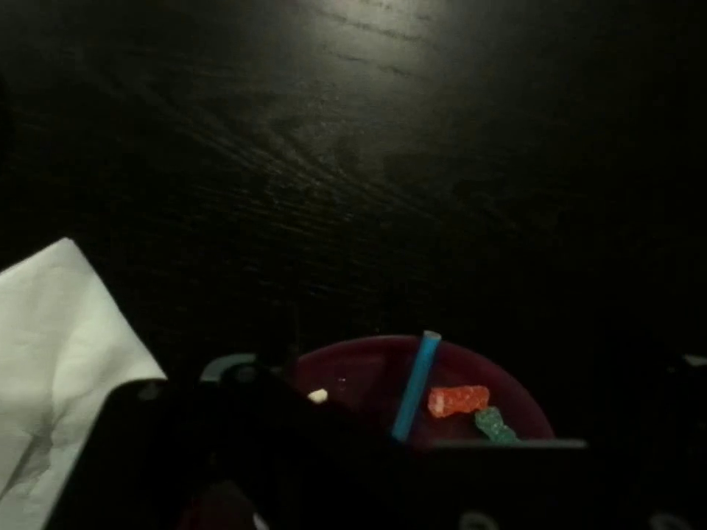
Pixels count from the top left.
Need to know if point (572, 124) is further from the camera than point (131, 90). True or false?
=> true
